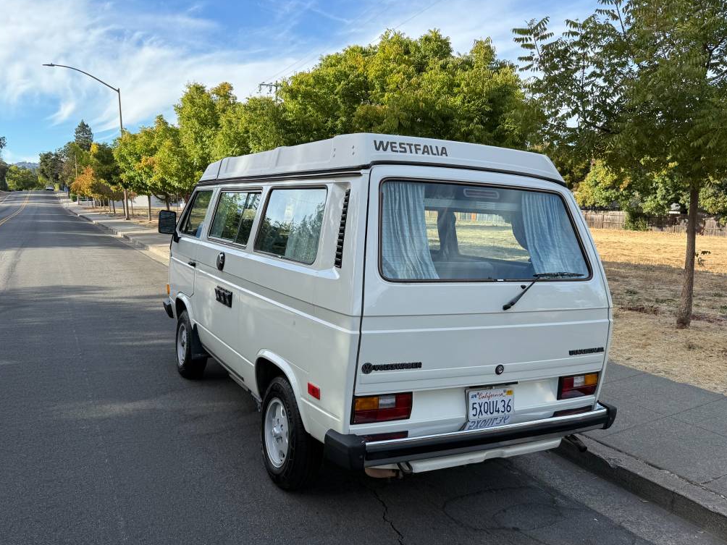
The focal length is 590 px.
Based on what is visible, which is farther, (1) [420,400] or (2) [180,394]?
(2) [180,394]

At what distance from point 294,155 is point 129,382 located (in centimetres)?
335

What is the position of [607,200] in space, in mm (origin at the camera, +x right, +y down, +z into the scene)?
(19670, -5771, 47089)

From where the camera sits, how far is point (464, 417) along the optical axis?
3.30 meters

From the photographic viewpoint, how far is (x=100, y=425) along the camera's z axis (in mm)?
4856

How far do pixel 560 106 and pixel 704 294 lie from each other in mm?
6319

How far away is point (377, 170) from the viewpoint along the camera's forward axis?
127 inches

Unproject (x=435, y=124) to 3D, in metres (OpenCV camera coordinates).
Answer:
(1.63, -3.36, 13.28)

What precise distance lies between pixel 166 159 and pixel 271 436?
82.9 ft

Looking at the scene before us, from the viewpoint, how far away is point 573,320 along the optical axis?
11.6 feet

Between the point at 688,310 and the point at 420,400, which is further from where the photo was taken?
the point at 688,310

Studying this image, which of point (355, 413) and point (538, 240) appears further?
point (538, 240)

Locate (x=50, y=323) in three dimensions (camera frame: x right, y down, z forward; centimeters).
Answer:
(-455, 75, 861)

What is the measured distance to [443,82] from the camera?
45.0 feet

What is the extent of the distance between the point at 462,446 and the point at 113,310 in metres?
8.02

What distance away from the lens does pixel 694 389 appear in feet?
18.6

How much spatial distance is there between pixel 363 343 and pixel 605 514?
2.02 m

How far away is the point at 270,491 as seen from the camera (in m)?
3.80

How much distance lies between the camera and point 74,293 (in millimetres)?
11311

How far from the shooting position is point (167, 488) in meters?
3.82

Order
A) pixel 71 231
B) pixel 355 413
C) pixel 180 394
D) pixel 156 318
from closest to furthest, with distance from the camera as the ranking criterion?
pixel 355 413
pixel 180 394
pixel 156 318
pixel 71 231

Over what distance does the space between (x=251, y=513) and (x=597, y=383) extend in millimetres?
2315

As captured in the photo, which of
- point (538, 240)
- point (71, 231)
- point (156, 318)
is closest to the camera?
point (538, 240)
